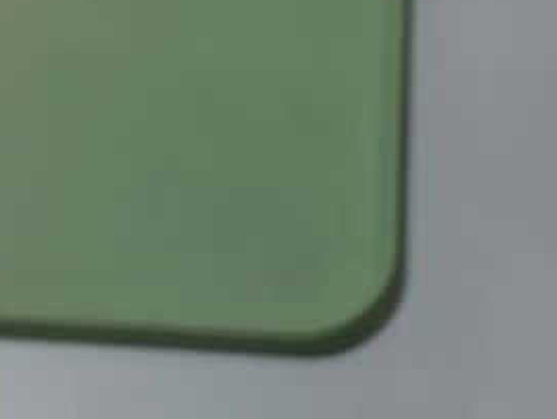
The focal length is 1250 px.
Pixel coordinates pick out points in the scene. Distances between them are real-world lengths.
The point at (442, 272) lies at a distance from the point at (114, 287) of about 110 millimetres.
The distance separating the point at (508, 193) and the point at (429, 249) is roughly 36 millimetres.
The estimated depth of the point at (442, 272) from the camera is 424 millimetres.
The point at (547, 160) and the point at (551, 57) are 44 millimetres apart.
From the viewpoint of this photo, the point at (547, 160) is 445 millimetres away.
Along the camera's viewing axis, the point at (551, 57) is 465 millimetres out.
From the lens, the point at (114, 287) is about 413 millimetres away.
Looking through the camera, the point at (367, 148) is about 439 millimetres away.
